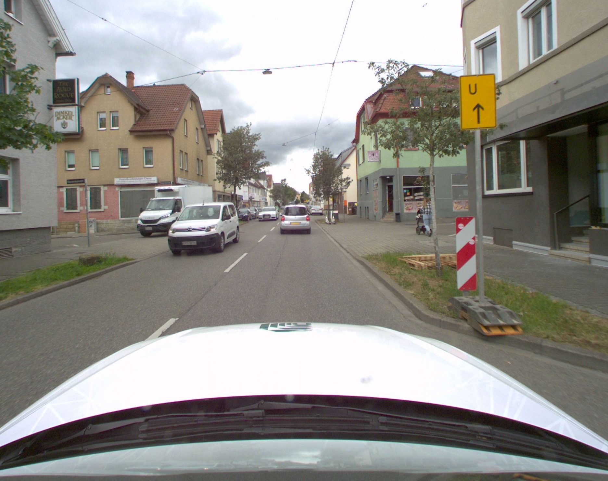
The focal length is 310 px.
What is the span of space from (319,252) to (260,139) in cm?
2106

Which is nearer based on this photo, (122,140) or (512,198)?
(512,198)

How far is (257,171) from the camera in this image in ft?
89.9

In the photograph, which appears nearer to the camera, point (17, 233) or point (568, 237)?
point (568, 237)

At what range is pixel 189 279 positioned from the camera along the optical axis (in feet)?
22.3

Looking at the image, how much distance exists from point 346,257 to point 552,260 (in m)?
4.80

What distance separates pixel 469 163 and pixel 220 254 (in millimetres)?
9364

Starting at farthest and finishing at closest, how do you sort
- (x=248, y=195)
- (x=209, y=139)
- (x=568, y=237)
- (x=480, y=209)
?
(x=248, y=195), (x=209, y=139), (x=480, y=209), (x=568, y=237)

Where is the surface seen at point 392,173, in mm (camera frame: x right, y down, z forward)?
(6466, -4975, 23480)

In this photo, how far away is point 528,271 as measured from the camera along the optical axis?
22.2ft

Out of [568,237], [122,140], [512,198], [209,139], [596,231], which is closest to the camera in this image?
[596,231]

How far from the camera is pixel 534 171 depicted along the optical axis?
28.0 ft

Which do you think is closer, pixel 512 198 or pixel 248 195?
pixel 512 198

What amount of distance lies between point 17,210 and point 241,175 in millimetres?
18097

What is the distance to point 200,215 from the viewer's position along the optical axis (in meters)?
12.7

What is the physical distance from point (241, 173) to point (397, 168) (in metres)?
13.1

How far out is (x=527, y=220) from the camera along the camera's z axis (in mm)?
9058

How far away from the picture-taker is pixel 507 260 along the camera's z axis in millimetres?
7959

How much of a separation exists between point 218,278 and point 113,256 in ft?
16.3

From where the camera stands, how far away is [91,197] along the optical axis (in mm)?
23032

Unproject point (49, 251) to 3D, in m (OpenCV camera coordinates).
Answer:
(-9.87, 0.43, 11.61)

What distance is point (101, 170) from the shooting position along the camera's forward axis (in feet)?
74.5

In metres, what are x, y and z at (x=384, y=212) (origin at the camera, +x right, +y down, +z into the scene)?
(6.06, -2.22, 24.70)
